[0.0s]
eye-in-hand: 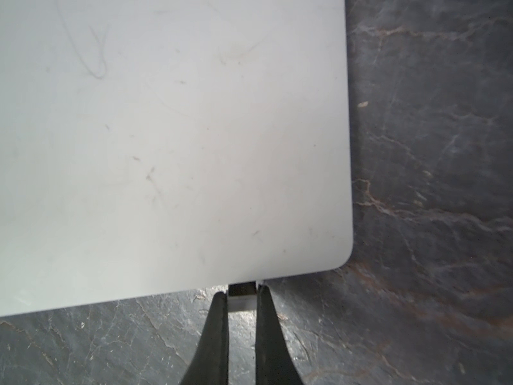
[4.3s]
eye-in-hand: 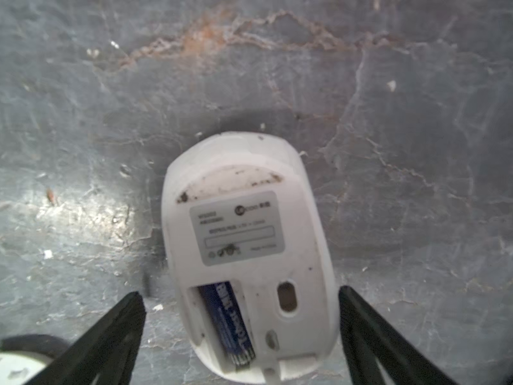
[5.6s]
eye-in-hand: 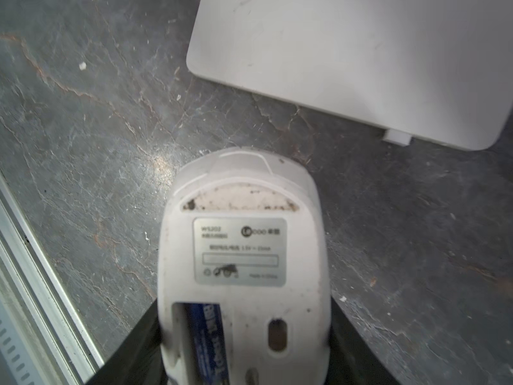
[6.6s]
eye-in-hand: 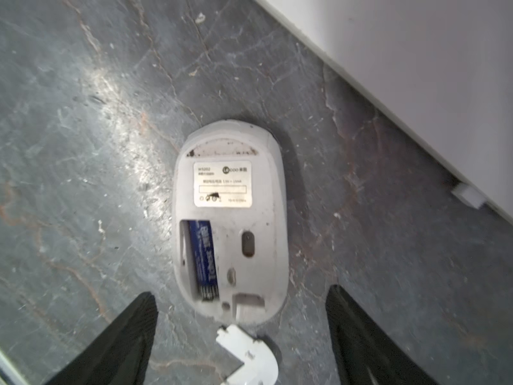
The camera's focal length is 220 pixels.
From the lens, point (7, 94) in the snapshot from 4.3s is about 6.5 centimetres away.
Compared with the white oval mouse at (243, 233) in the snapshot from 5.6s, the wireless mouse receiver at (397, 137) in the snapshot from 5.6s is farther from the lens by 8.6 centimetres.
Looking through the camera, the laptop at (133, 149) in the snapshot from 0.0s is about 8.2 centimetres away.
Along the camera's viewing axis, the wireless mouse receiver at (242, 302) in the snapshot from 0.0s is 9.2 centimetres out.
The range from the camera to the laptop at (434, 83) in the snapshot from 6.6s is 11.3 centimetres.
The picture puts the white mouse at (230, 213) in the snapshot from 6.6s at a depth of 9.5 centimetres.
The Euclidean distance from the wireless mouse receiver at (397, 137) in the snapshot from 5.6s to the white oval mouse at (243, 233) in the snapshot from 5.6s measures 13.9 centimetres.
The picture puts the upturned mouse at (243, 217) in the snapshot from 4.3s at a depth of 7.0 centimetres.
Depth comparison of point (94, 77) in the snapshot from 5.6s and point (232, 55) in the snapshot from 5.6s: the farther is point (94, 77) in the snapshot from 5.6s.
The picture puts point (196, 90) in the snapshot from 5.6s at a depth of 17.7 centimetres.
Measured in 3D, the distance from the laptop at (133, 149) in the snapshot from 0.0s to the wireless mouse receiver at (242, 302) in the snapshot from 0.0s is 7.4 centimetres.
